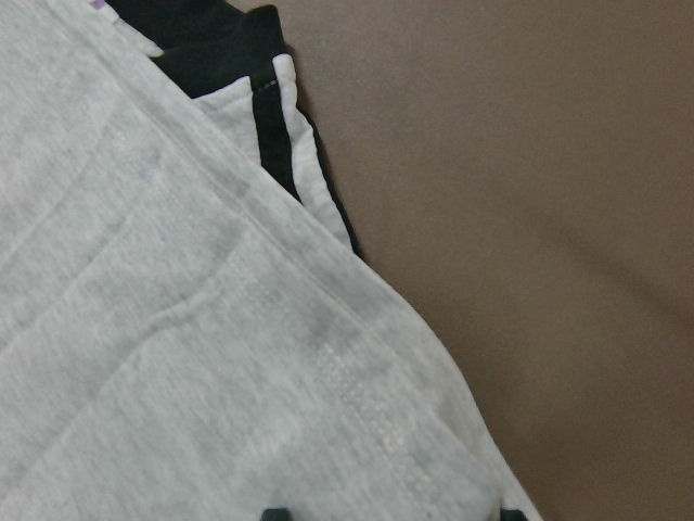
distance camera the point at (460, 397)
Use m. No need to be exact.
0.14 meters
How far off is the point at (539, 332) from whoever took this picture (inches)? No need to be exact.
6 inches
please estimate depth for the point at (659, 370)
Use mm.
142 millimeters
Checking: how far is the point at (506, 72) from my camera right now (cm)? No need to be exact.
16 centimeters
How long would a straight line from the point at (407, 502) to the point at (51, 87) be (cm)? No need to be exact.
20 centimeters
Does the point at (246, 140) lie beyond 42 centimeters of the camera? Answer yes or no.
no
